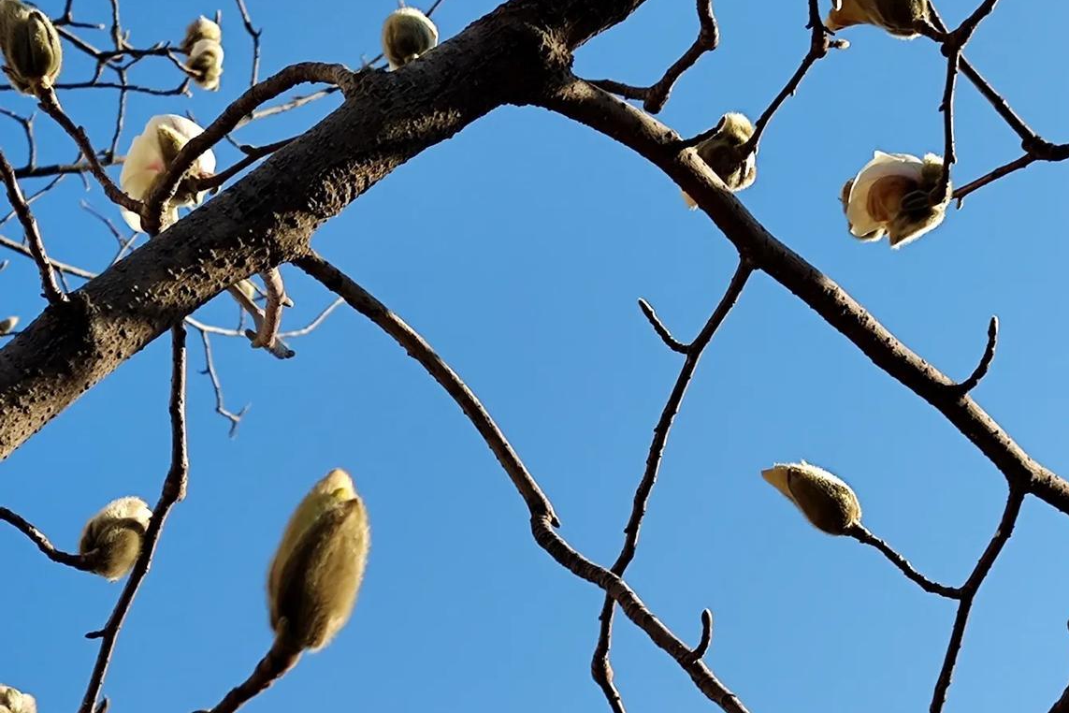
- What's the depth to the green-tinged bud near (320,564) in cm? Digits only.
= 43.7
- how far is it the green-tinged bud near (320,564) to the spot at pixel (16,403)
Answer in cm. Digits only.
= 10.7
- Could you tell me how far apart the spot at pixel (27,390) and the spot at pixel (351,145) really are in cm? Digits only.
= 12.2
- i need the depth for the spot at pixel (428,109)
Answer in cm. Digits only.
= 59.3
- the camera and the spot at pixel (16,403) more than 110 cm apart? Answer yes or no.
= No.
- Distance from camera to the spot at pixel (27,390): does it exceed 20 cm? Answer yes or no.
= Yes.
